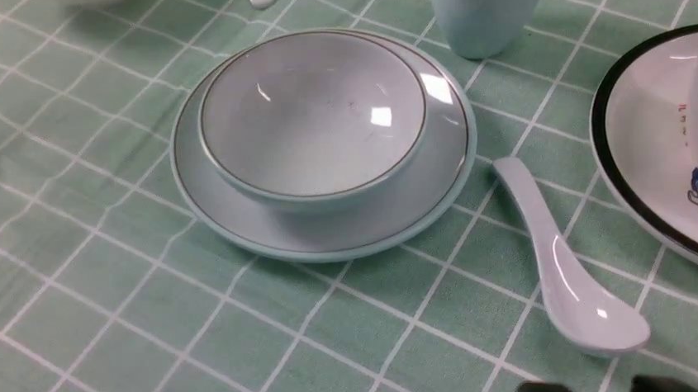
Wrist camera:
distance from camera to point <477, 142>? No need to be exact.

Maybe 47 centimeters.

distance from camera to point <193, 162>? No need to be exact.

Maybe 45 centimeters.

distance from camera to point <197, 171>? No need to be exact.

Maybe 44 centimeters.

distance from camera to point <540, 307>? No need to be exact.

Maybe 39 centimeters.

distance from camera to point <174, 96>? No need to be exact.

Maybe 50 centimeters.

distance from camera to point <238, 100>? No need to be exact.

Maybe 43 centimeters.

